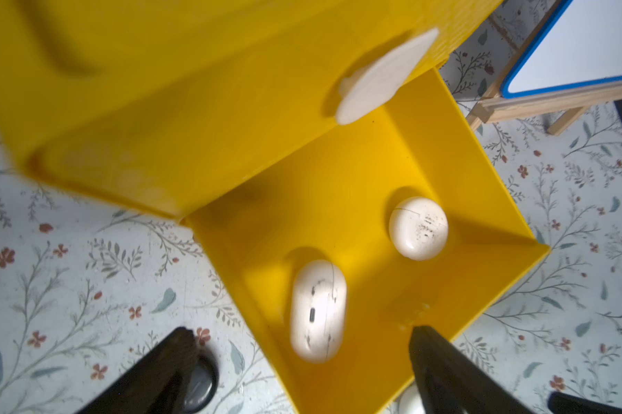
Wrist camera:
What's the depth of the open yellow plastic drawer at (x=345, y=187) in this frame?

~19.4 centimeters

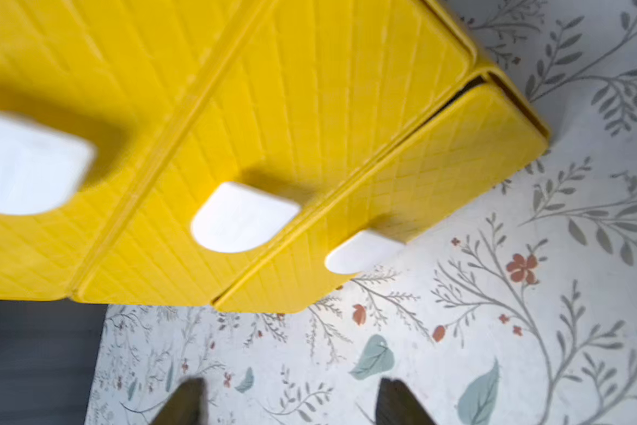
What's the depth of the bottom drawer at (x=412, y=186) in this frame?

~16.1 centimeters

